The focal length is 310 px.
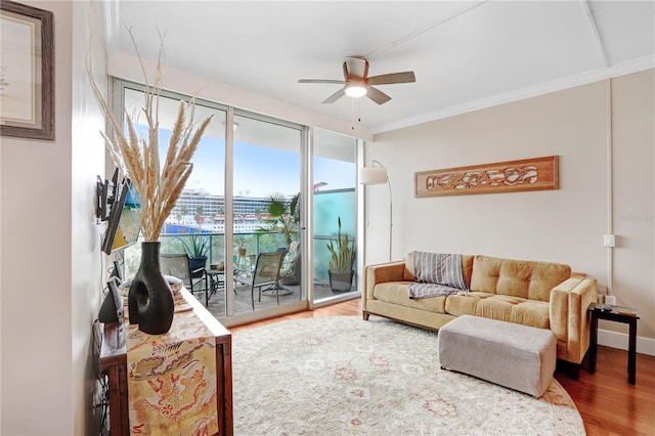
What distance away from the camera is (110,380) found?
106 centimetres

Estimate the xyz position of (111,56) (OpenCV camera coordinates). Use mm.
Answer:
(-1919, -1429, 2775)

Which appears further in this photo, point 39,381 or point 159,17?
point 159,17

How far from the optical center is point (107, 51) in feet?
8.63

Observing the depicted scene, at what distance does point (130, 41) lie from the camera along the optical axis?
8.73 feet

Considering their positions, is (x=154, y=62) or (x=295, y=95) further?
(x=295, y=95)

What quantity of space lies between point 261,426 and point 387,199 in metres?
3.70

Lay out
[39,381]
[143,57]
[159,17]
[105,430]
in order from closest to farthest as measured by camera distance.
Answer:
[39,381] < [105,430] < [159,17] < [143,57]

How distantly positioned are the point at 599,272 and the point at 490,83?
7.34ft

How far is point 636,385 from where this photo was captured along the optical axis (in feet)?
7.64

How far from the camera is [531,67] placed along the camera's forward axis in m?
3.05

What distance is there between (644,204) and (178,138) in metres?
3.90

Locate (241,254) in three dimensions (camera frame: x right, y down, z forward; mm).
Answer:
(-1051, 442, 3807)

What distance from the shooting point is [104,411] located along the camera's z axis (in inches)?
59.6

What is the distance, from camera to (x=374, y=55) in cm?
283

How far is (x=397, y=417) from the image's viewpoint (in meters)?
1.92

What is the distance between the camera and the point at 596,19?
2326 millimetres

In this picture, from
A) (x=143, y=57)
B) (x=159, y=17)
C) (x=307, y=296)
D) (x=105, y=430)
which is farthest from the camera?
(x=307, y=296)

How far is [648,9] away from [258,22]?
9.11 ft

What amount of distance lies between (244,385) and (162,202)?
65.9 inches

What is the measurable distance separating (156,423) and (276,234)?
10.2 feet

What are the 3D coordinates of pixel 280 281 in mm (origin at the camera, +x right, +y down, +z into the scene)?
(-625, 858, 4199)

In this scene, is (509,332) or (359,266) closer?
(509,332)
